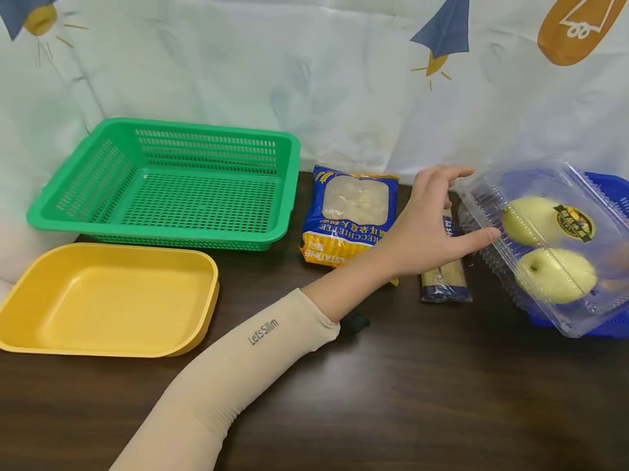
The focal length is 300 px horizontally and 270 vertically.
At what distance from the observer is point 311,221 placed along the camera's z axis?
1.727 feet

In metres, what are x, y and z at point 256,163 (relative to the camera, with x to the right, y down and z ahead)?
(-0.116, -0.164, 0.635)

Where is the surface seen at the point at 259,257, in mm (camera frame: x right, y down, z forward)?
(-94, 42, 541)

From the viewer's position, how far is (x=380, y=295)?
1.675 feet

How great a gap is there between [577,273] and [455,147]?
1.217ft

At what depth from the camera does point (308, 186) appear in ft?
2.02

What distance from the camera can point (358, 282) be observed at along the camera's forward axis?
1.075 feet

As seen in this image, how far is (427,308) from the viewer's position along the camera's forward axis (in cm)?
50.3

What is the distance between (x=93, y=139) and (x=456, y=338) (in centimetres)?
70.7

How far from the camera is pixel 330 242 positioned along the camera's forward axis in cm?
50.4

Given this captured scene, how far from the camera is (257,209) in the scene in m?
0.60

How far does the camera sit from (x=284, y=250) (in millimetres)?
549

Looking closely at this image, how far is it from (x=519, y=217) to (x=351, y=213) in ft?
0.95

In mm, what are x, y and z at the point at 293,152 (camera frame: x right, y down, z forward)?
(-35, -164, 545)

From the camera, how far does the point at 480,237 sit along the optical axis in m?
0.32

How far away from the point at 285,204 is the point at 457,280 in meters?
0.32

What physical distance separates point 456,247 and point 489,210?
0.08 metres

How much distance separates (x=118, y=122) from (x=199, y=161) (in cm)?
14.3
